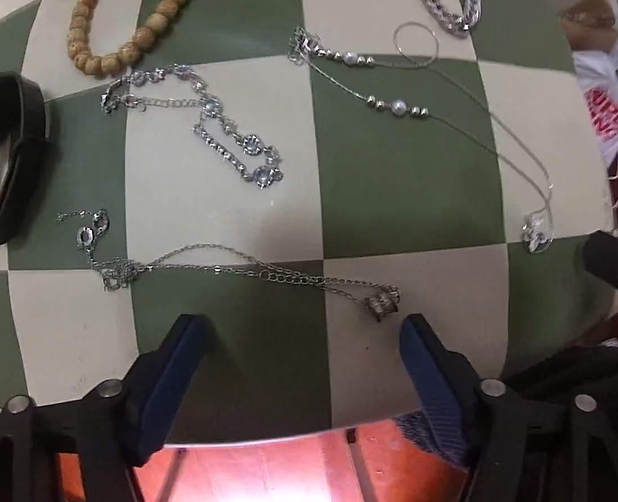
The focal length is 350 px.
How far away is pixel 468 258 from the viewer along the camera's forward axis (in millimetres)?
120

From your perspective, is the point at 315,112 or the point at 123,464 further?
the point at 315,112

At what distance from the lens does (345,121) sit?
11.7 centimetres

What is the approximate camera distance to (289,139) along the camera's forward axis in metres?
0.117

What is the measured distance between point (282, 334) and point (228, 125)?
0.252ft

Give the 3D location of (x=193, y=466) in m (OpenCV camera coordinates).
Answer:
(-0.222, 0.430, 0.557)

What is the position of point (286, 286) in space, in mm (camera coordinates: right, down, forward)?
(-8, 12, 119)

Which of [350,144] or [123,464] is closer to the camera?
[123,464]

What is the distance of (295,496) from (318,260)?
2.187 feet

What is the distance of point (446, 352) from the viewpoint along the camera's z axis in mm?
92

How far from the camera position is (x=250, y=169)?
117mm

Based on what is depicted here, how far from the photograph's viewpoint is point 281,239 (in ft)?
0.388

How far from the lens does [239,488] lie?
563 millimetres

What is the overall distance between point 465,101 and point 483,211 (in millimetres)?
44

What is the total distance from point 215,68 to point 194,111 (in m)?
0.019

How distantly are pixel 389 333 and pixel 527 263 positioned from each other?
6.5 centimetres

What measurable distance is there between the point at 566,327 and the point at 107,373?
0.661 ft

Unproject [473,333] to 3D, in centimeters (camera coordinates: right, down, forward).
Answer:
(6.4, 3.3, 12.1)

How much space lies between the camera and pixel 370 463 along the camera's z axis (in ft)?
1.871

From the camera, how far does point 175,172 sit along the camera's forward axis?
11.6 cm
